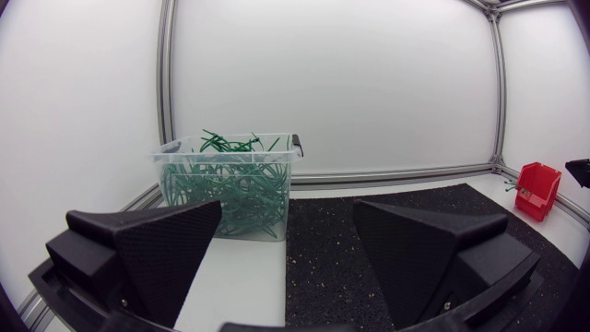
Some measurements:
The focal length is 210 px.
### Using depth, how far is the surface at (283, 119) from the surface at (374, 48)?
I'd say 35.8 cm.

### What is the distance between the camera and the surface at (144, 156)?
48.2 cm or so.

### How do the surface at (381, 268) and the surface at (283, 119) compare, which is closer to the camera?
Looks like the surface at (381, 268).

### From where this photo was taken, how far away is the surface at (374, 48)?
It's about 54.1 cm away.

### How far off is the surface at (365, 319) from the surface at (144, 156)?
About 60.3 cm.

